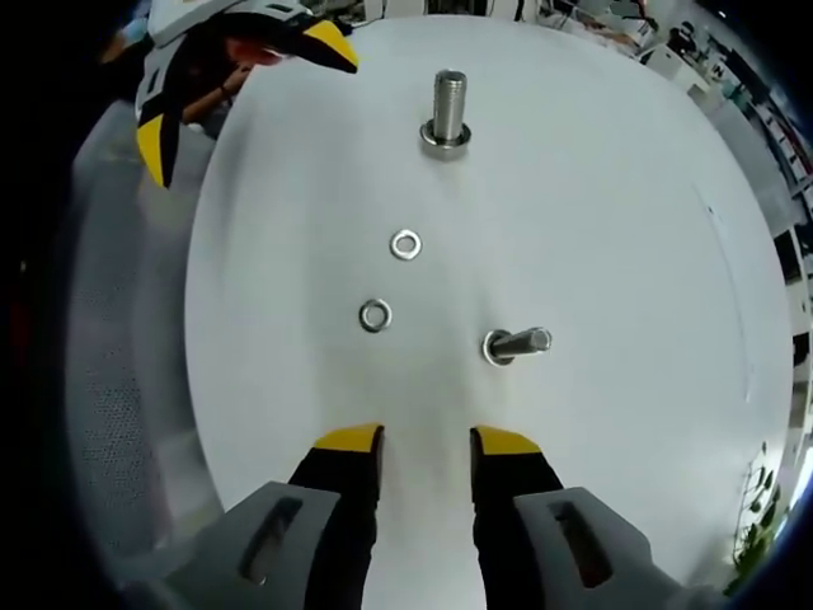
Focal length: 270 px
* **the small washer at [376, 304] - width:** 1.8 centimetres
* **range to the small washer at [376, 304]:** 15.3 centimetres
